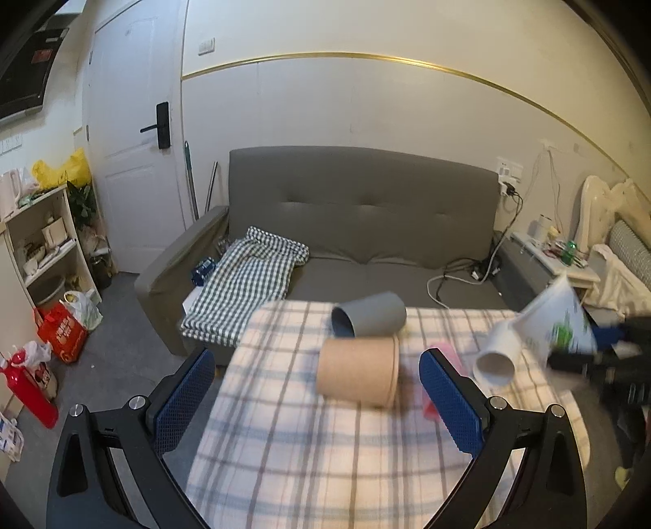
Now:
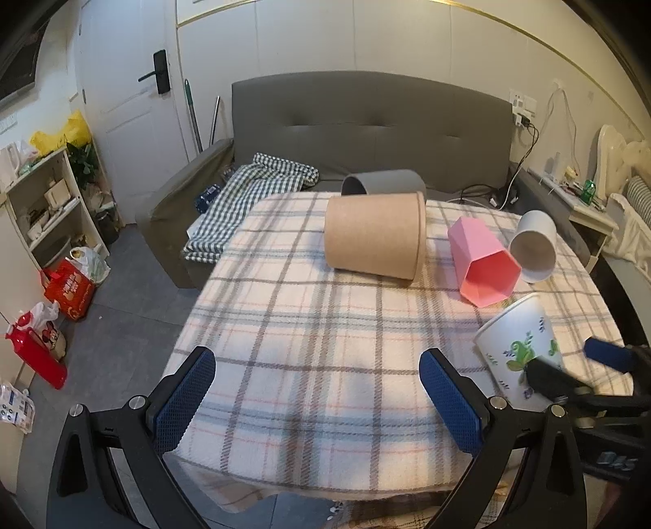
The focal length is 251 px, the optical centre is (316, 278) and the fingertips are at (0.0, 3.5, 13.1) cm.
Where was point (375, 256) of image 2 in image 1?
[356, 393]
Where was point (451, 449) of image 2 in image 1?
out of view
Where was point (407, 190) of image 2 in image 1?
[387, 327]
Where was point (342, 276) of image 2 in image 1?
[329, 399]
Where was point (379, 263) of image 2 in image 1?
[359, 396]
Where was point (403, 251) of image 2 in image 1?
[378, 392]
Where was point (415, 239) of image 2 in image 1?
[388, 387]
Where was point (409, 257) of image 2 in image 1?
[383, 395]
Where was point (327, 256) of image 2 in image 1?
[318, 385]
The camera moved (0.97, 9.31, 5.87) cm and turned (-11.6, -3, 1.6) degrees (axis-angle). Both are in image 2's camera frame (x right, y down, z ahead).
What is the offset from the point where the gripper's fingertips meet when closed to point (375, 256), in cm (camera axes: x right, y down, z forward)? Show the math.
In image 1: (356, 393)
Lens distortion: too large to triangulate
Depth by eye ≈ 21.2 cm
Right of the camera = (x - centre x) * depth / focal length = (375 - 316) * 21.2 / 251 = 5.0 cm
Down from the camera = (y - centre y) * depth / focal length = (256 - 278) * 21.2 / 251 = -1.9 cm
From the fingertips = (right, down, depth) - fingertips = (5.0, -1.9, 21.2) - (0.0, 3.5, 13.1) = (5.0, -5.4, 8.1) cm
Between the fingers? no
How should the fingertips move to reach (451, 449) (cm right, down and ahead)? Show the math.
In image 1: out of view, so can't triangulate
Depth by eye ≈ 12.5 cm
Right of the camera ≈ 9.4 cm
Down from the camera ≈ 11.8 cm
From the fingertips = (right, down, depth) - fingertips = (9.4, 11.8, 12.5) - (0.0, 3.5, 13.1) = (9.4, 8.3, -0.6) cm
Between the fingers? no
